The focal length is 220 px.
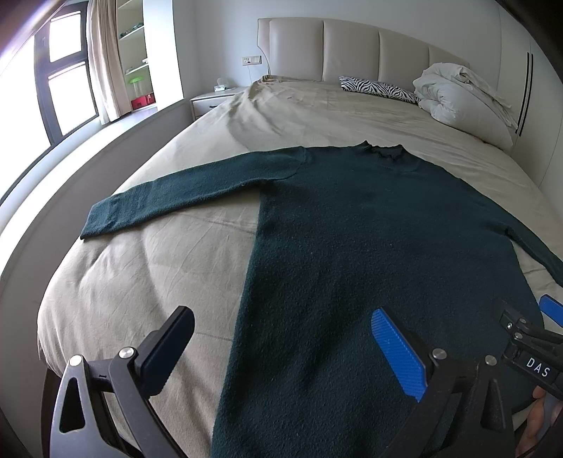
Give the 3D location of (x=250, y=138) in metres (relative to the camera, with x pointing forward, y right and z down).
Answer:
(0.503, -0.079, -0.261)

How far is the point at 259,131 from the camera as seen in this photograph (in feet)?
1.768

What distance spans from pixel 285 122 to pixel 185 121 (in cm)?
171.9

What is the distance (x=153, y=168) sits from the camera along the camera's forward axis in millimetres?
428

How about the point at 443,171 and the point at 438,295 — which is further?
the point at 443,171

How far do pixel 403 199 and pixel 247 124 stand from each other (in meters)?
0.494

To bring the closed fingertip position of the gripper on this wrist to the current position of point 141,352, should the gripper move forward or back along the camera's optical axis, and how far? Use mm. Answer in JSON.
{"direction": "back", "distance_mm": 66}

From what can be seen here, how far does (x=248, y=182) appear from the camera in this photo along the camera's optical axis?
0.336 m

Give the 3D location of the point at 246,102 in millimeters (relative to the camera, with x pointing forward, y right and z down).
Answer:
(812, -155, -620)

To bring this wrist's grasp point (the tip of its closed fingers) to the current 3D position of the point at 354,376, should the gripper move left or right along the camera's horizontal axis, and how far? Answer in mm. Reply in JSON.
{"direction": "right", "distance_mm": 67}

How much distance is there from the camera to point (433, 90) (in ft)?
2.633

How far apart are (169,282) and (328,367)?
201mm

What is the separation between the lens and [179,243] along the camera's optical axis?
0.274 meters

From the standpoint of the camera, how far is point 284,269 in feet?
0.795

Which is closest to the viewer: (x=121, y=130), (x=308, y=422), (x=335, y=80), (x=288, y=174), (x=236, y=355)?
(x=308, y=422)

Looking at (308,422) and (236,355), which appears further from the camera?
(236,355)

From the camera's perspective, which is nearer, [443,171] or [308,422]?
[308,422]

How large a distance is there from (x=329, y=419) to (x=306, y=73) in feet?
6.896

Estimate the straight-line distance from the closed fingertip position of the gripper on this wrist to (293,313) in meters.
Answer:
0.088

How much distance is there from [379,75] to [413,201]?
1698mm

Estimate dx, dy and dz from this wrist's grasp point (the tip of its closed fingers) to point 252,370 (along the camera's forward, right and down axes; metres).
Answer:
(0.041, -0.026, 0.082)

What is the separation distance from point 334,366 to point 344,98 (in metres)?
1.187

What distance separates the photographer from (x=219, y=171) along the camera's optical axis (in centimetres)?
38.1

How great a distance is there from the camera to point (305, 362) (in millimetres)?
176

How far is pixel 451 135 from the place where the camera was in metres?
0.694

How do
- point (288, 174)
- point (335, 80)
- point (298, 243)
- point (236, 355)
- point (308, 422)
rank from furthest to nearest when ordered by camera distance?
point (335, 80) > point (288, 174) > point (298, 243) > point (236, 355) > point (308, 422)

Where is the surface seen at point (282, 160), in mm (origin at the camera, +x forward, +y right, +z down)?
(396, 2, -157)
